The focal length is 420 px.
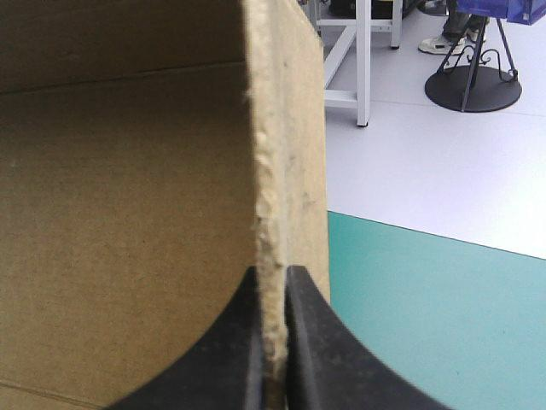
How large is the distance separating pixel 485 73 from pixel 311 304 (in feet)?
10.003

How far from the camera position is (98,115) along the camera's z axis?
250mm

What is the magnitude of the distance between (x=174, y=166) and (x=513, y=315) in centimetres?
54.4

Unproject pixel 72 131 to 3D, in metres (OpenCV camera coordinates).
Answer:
(-0.120, -0.032, 0.257)

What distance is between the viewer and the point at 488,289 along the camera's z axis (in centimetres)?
61.1

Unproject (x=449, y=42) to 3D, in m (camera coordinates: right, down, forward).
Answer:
(1.302, -1.051, 3.127)

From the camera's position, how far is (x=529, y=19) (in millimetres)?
2103

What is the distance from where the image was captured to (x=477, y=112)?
2.469 meters

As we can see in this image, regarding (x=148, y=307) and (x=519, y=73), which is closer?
(x=148, y=307)

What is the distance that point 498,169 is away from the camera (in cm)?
209.0

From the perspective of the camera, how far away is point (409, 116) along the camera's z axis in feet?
8.357

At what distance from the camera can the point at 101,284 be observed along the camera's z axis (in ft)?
0.836

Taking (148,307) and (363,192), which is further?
(363,192)

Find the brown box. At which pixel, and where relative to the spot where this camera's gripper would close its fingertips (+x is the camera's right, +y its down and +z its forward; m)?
(128, 213), offset (-0.085, -0.015, 0.124)

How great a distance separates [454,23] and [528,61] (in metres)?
0.587

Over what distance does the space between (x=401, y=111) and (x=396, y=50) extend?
0.847 metres

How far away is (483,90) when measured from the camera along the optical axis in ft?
8.538

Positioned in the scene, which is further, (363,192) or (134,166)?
(363,192)
